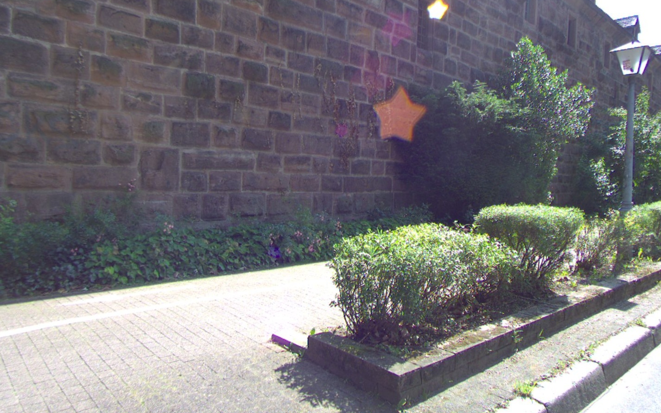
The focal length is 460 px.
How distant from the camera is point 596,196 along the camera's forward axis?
18002 mm

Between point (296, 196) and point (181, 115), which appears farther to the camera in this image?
point (296, 196)

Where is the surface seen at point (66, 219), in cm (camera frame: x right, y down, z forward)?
(-359, 18, 608)

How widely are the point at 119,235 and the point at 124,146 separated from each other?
1.38m

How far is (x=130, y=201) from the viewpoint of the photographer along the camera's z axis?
6.91 m

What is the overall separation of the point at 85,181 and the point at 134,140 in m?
0.93

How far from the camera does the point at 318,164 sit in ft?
31.3

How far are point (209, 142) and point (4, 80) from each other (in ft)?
9.93

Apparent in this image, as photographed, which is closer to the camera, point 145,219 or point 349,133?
point 145,219

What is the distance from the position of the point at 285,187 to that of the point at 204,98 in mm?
2291

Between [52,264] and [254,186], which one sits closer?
[52,264]

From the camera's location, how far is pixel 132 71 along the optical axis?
267 inches

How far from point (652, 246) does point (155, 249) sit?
7856 millimetres

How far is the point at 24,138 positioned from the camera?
586cm

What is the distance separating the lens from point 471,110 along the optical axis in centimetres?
1073

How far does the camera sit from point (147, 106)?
6951mm

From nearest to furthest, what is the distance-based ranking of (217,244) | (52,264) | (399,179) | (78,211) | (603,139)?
(52,264)
(78,211)
(217,244)
(399,179)
(603,139)

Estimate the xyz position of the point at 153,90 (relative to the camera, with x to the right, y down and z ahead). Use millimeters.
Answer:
(-2790, -1752, 7027)

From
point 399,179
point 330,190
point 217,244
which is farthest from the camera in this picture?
point 399,179

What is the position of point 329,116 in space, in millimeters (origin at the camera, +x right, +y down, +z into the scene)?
(-34, -1848, 9715)

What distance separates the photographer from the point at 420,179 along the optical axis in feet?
36.6

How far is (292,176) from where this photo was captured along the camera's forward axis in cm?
916

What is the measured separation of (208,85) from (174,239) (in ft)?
8.87
